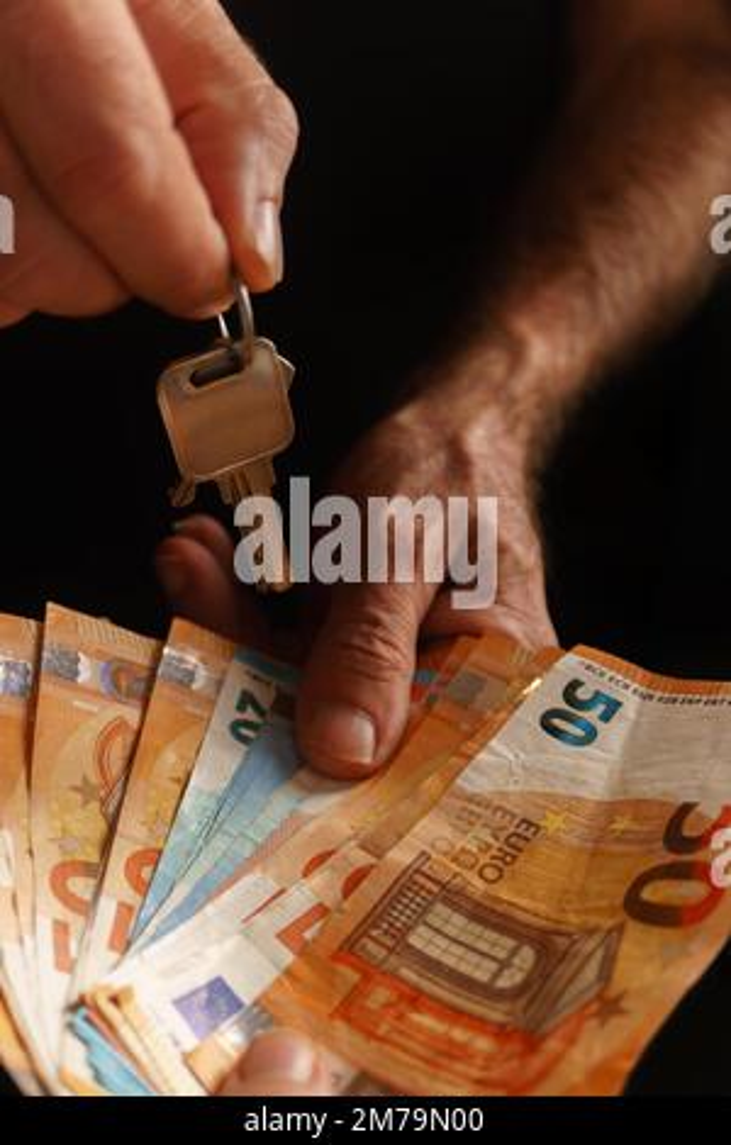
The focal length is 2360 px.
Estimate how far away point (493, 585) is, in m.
0.610
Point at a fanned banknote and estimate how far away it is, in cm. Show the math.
Pixel: (76, 780)
Opposite edges: (47, 1043), (96, 620)
Size in pixels = √((96 − 47)² + (1043 − 620)²) = 426 px
Actual size ≈ 9.7 cm
Distance = focal length × actual size / size in pixels = 2360 × 9.7 / 426 = 53.7 cm
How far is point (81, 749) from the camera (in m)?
0.537
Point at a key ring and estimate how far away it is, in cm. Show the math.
Pixel: (244, 322)
Opposite edges: (237, 276), (244, 366)
Size in pixels = √((244 − 237)² + (366 − 276)²) = 90 px
Actual size ≈ 1.8 cm
Distance = focal length × actual size / size in pixels = 2360 × 1.8 / 90 = 47.2 cm
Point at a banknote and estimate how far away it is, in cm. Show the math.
Pixel: (149, 802)
Opposite edges: (67, 1080), (203, 632)
Size in pixels = √((203 − 67)² + (1080 − 632)²) = 468 px
Actual size ≈ 10.6 cm
Distance = focal length × actual size / size in pixels = 2360 × 10.6 / 468 = 53.5 cm
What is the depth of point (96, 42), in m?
0.458
